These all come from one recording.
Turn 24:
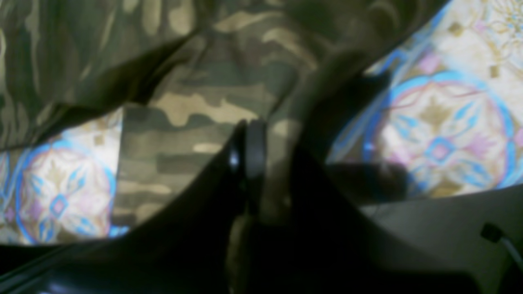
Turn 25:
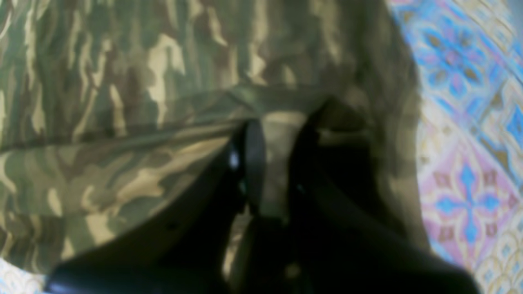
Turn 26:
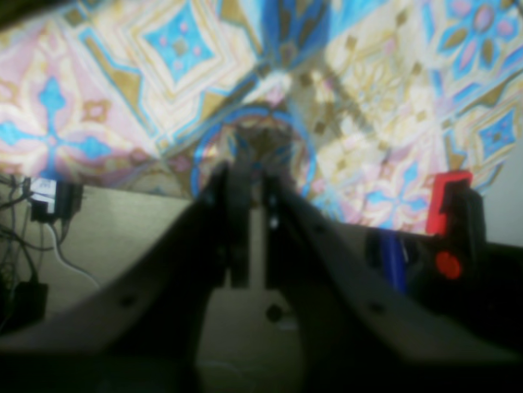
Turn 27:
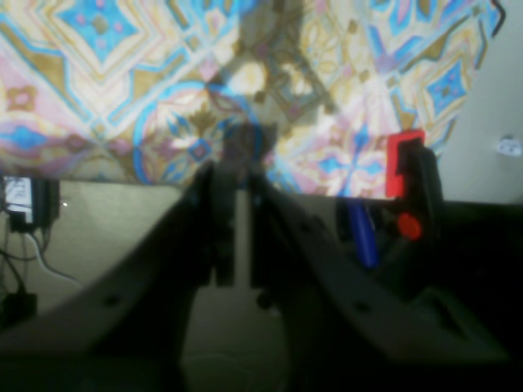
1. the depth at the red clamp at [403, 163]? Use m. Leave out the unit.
0.239
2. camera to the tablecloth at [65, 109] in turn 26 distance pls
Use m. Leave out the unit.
0.160
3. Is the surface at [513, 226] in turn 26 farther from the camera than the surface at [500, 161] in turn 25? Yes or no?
Yes
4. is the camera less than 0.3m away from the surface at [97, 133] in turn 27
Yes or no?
Yes
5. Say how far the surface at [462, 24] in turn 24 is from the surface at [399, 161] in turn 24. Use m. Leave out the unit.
0.084
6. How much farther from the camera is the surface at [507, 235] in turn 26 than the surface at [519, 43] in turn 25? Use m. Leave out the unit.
0.077
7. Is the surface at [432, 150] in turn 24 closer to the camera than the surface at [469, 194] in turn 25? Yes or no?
Yes
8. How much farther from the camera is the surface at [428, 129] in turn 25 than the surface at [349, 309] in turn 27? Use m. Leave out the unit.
0.149
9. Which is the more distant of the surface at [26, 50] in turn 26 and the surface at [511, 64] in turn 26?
surface at [511, 64] in turn 26
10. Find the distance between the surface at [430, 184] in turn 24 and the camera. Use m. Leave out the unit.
0.124
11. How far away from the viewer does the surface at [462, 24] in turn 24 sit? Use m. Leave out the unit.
0.122
